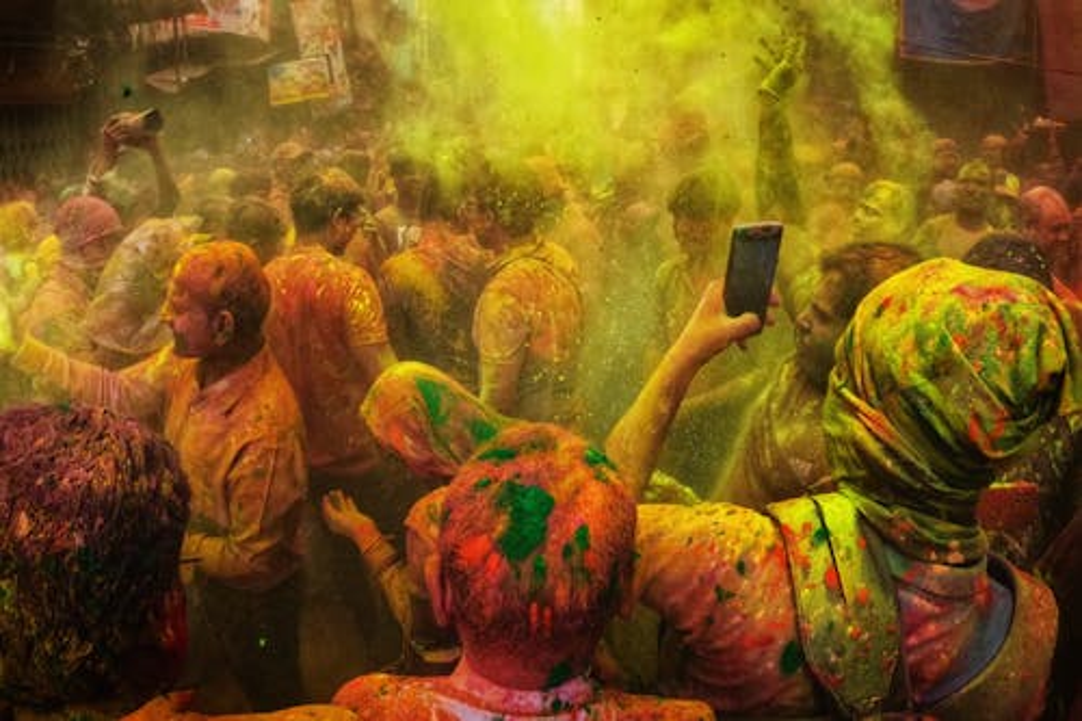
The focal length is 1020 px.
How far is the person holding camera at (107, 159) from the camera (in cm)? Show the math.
Opposite edges: (128, 111), (128, 220)
True span ≈ 30.0 cm
Apparent span = 220 − 111 = 109 px
Depth = focal length × true span ÷ apparent span = 1020 × 30.0 ÷ 109 = 280.7 cm
